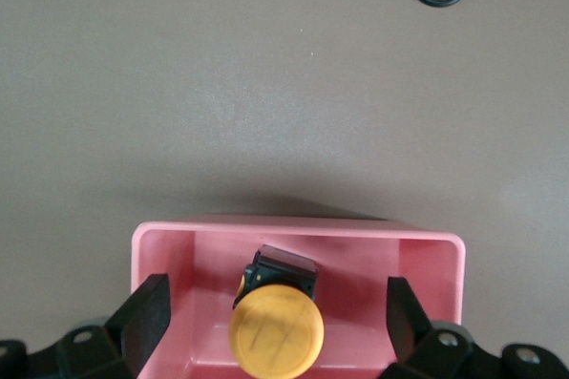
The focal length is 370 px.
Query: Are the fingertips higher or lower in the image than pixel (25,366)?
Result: Higher
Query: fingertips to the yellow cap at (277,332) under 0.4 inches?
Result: No
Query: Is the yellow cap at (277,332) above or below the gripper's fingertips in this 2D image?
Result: Below
